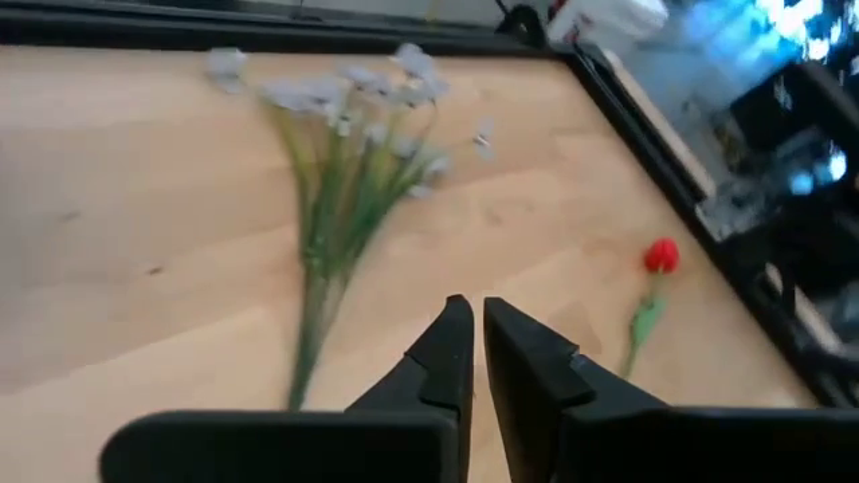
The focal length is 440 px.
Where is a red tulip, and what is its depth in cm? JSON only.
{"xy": [663, 254], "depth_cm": 47.0}
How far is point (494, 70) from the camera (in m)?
0.524
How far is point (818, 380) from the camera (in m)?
0.508
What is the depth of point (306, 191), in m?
0.310
